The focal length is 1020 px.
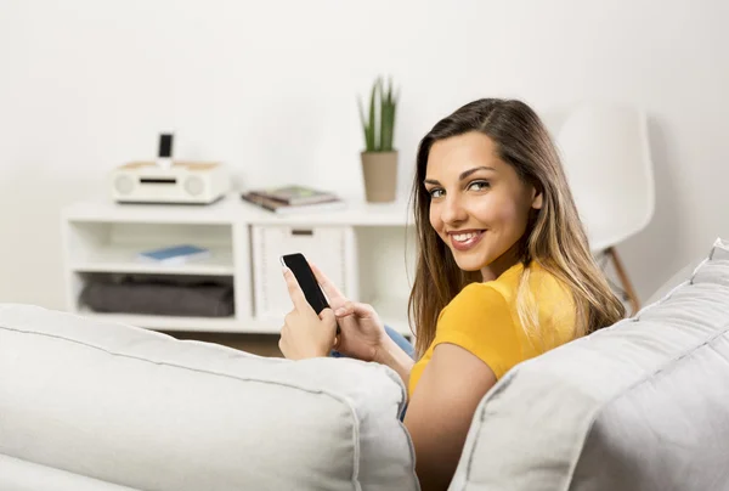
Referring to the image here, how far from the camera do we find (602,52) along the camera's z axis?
375 cm

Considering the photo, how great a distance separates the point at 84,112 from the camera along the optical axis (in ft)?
13.6

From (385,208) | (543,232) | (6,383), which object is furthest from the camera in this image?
(385,208)

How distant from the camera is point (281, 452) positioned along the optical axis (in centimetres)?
87

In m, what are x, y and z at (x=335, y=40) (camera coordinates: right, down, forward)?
(-0.11, -0.79, 3.90)

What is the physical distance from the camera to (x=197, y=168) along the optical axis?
382 centimetres

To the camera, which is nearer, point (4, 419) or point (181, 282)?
point (4, 419)

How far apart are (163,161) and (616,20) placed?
1.76m

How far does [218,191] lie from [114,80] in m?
0.69

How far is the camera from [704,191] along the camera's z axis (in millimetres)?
3760

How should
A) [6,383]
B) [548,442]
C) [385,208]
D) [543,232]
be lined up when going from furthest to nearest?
[385,208], [543,232], [6,383], [548,442]

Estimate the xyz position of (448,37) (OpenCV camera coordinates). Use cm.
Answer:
(32, -78, 382)

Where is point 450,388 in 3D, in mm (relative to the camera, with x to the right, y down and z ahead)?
(92, 153, 1087)

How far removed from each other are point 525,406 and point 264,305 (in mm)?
2955

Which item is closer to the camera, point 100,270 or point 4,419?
point 4,419

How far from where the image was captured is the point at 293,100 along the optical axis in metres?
3.97

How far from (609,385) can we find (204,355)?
0.38 m

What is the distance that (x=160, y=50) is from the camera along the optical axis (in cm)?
404

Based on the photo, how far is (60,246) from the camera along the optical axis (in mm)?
4320

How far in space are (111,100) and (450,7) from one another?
142 cm

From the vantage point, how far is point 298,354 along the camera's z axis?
5.12ft

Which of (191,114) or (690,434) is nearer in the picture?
(690,434)

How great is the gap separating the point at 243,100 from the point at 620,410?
10.9 feet
